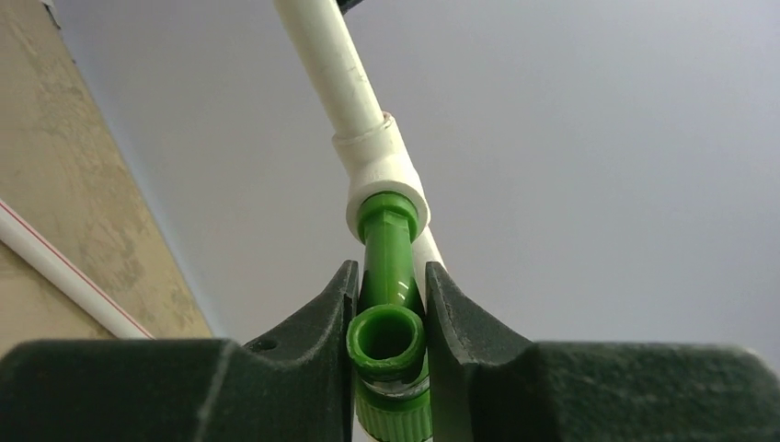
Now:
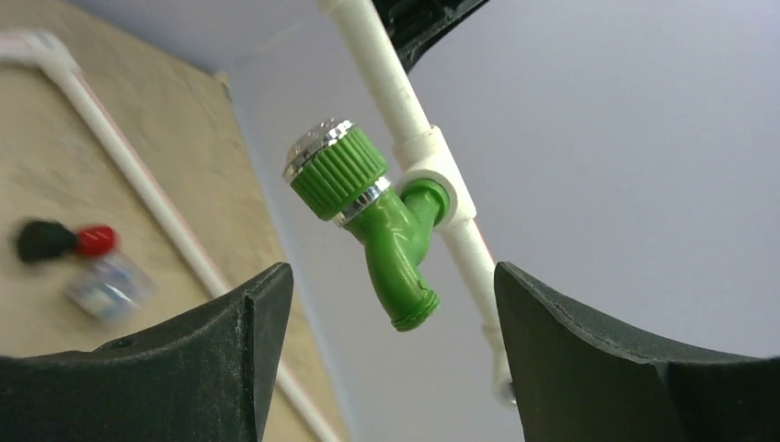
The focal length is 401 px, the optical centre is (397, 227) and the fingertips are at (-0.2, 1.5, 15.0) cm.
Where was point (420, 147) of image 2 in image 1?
[376, 145]
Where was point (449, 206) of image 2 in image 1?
[418, 220]
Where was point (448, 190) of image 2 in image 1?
[415, 202]
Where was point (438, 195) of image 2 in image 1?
[408, 215]
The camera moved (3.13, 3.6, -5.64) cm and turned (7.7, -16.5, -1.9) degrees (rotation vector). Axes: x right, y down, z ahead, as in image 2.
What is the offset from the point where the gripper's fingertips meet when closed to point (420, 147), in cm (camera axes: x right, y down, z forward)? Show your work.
Match in image 1: (376, 145)
Lens distortion: small
Without the rotation = (376, 145) rotated by (-7.7, 16.5, 1.9) degrees = (495, 200)
Parallax in x = 495 - 420 = 75 px
Pixels from centre = 495 - 397 = 98 px
Depth = (focal length * move right - pixels from centre * move ahead) / parallax = (401 * 3.13 - 98 * (-5.64)) / 75 = (1255.13 - (-552.72)) / 75 = 1807.85 / 75 = 24.1 cm
Right of the camera = (x - centre x) * depth / focal length = (420 - 397) * 24.1 / 401 = 1.4 cm
Down from the camera = (y - centre y) * depth / focal length = (147 - 227) * 24.1 / 401 = -4.8 cm
From the fingertips = (right, down, depth) - fingertips = (1.4, -4.8, 24.1) - (-0.2, 1.5, 15.0) = (1.6, -6.3, 9.1) cm
Would the fingertips close on that exact spot? no
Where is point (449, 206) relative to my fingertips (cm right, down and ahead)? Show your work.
Match in image 1: (418, 220)
Lens distortion: small
Without the rotation = (418, 220) rotated by (-7.7, 16.5, 1.9) degrees = (539, 278)
Parallax in x = 539 - 449 = 90 px
Pixels from centre = 539 - 397 = 142 px
Depth = (focal length * move right - pixels from centre * move ahead) / parallax = (401 * 3.13 - 142 * (-5.64)) / 90 = (1255.13 - (-800.88)) / 90 = 2056.01 / 90 = 22.8 cm
Right of the camera = (x - centre x) * depth / focal length = (449 - 397) * 22.8 / 401 = 3.0 cm
Down from the camera = (y - centre y) * depth / focal length = (206 - 227) * 22.8 / 401 = -1.2 cm
From the fingertips = (right, down, depth) - fingertips = (3.0, -1.2, 22.8) - (-0.2, 1.5, 15.0) = (3.2, -2.7, 7.8) cm
Would the fingertips close on that exact spot? no
